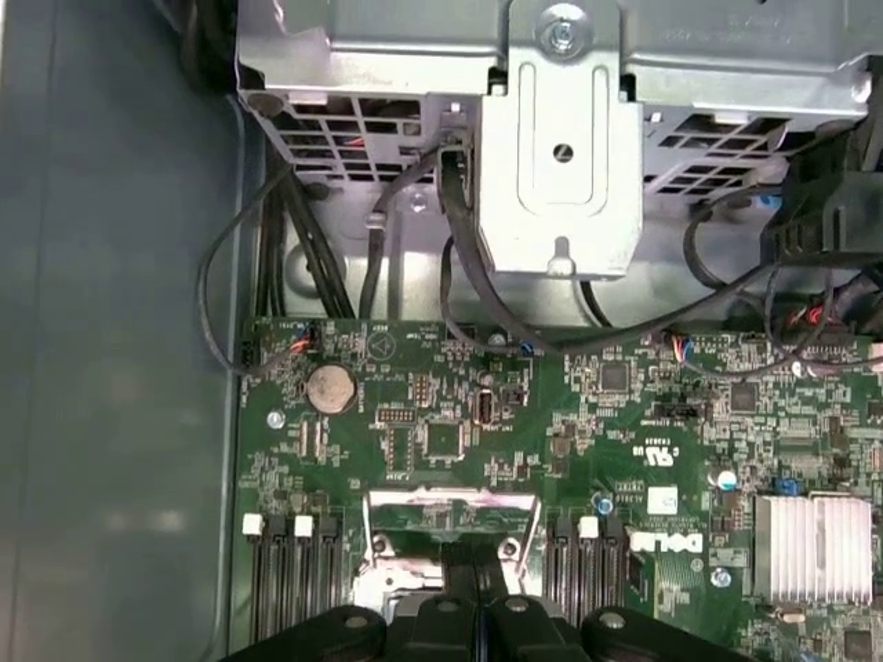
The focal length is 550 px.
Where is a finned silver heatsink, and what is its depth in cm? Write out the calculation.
Pixel: (810, 541)
Endpoints: (814, 498), (814, 602)
Apparent size = 602 − 498 = 104 px
Actual size ≈ 4.3 cm
Depth = focal length × actual size / apparent size = 550 × 4.3 / 104 = 22.7 cm
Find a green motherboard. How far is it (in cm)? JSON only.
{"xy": [614, 469], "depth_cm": 23.8}
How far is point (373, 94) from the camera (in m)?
0.165
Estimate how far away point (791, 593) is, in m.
0.228
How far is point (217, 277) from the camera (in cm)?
21.4
